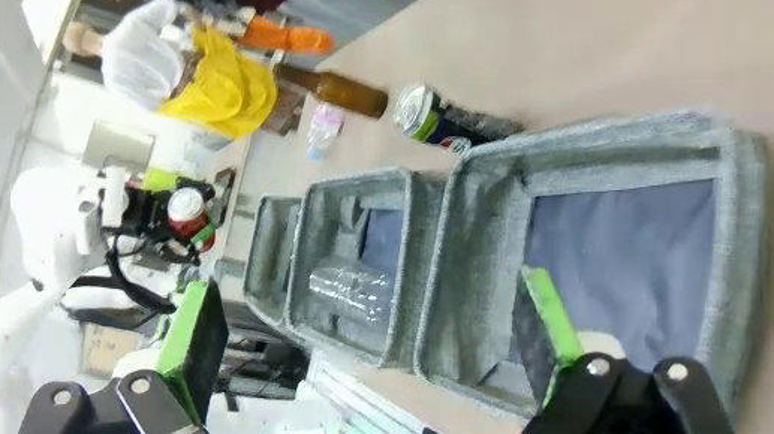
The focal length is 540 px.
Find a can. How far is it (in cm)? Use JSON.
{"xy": [428, 118], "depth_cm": 51.1}
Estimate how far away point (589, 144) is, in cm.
37.6
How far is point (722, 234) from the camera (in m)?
0.251
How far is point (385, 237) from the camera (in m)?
0.749
